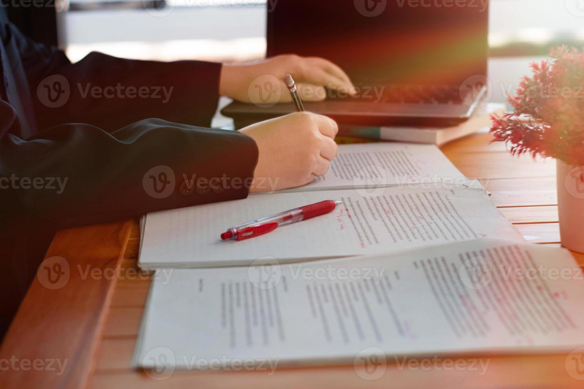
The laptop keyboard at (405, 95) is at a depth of 49.3 in.
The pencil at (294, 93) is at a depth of 40.0 in.
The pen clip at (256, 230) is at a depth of 32.5 in.
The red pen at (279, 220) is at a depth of 33.2 in.
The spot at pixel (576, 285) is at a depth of 28.5 in.
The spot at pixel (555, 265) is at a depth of 29.2 in.
